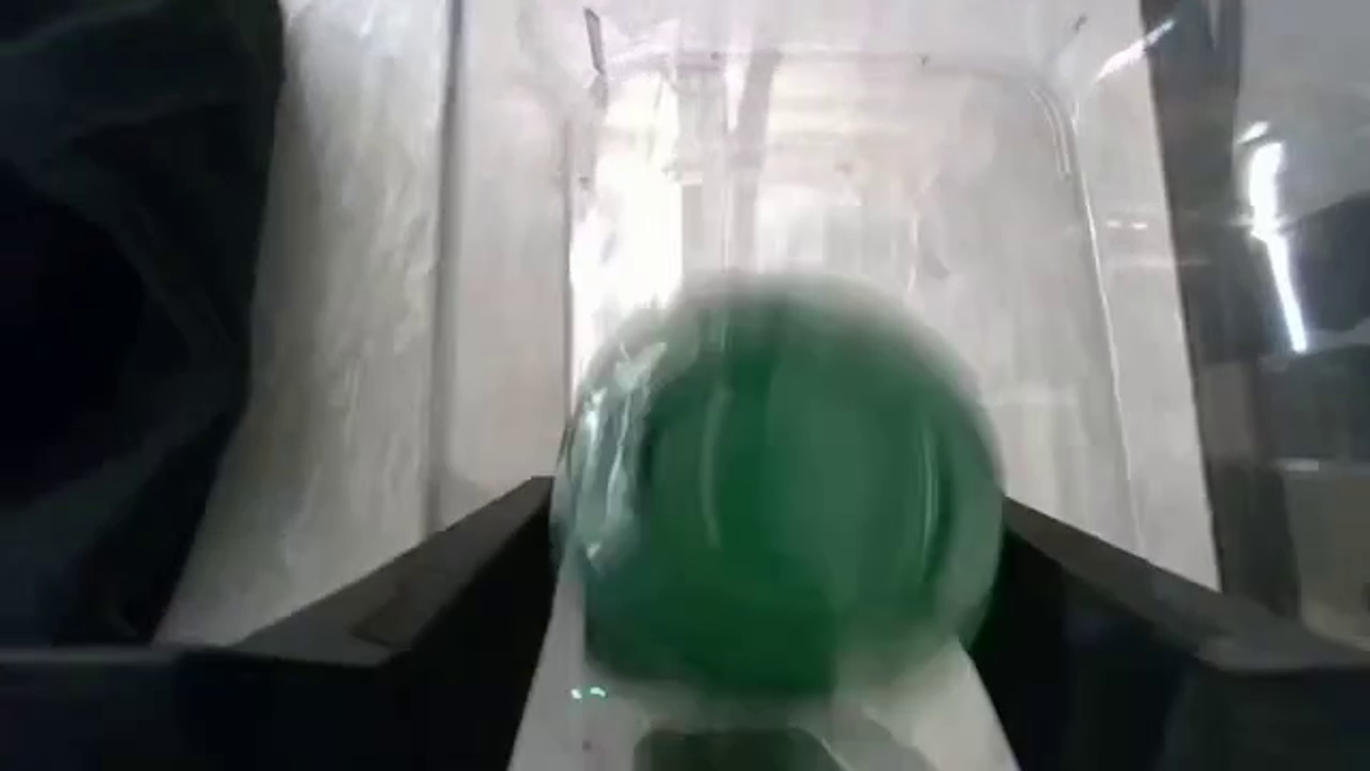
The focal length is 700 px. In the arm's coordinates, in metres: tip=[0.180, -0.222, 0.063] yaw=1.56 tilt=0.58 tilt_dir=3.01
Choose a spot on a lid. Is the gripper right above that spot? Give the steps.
Lid: pixel (782, 493)
Where the gripper would land: (754, 512)
Offset right in the picture ≈ -0.001 m
Offset up in the picture ≈ 0.001 m
Picture right, in the arm's axes = (cos(yaw), sin(yaw)) = (cos(1.56), sin(1.56)) = (0.011, 1.000)
Picture up, in the arm's axes = (-sin(yaw), cos(yaw)) = (-1.000, 0.011)
Move = offset right × picture right + offset up × picture up = -0.001 × (0.011, 1.000) + 0.001 × (-1.000, 0.011) = (-0.001, -0.001) m
New position = tip + move = (0.180, -0.222) + (-0.001, -0.001) = (0.179, -0.223) m
Length of the move = √((-0.001)² + (-0.001)²) = 0.001 m
Lined up (within 0.02 m)? 0.001 < 0.02, so yes
